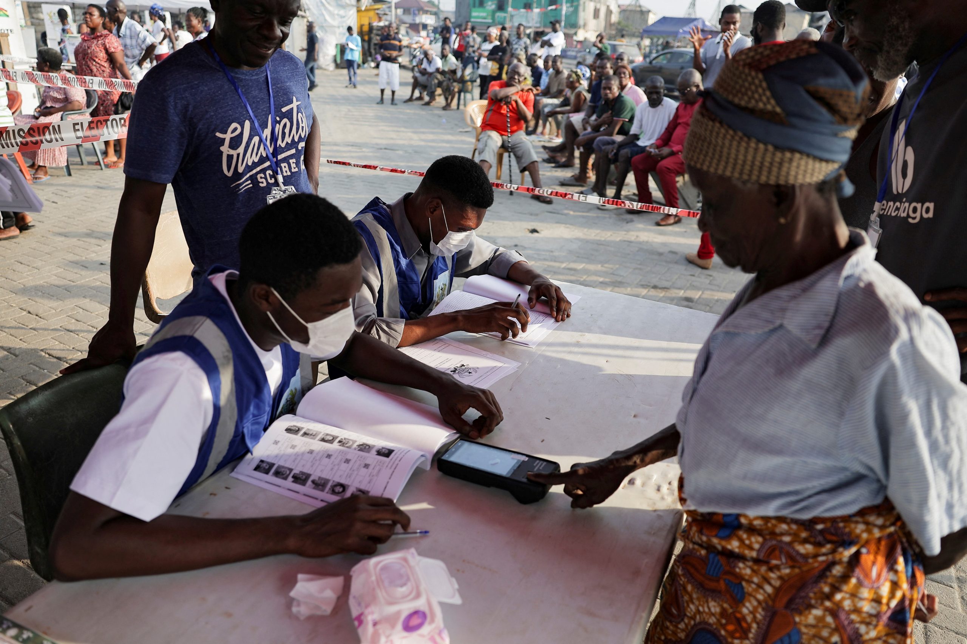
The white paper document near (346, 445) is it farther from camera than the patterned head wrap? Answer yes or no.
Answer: Yes
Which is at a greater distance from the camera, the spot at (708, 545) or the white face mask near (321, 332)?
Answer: white face mask near (321, 332)
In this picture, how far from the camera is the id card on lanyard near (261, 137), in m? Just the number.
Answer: 1.94
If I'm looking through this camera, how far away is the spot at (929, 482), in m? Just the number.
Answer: 1.07
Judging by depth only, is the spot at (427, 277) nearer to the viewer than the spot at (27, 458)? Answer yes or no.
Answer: No
